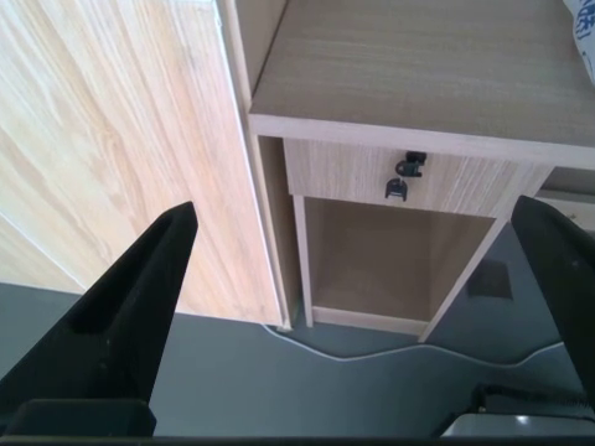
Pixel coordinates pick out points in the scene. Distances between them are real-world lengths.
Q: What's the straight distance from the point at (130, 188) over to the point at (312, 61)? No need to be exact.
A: 31 centimetres
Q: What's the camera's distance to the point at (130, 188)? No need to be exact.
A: 59 centimetres
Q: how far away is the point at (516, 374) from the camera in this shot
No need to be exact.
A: 98 centimetres
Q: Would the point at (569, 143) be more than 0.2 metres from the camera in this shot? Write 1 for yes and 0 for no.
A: 1
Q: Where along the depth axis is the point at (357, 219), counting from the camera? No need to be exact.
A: 109 centimetres
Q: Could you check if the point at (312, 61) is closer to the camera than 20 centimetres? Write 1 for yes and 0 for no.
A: 0
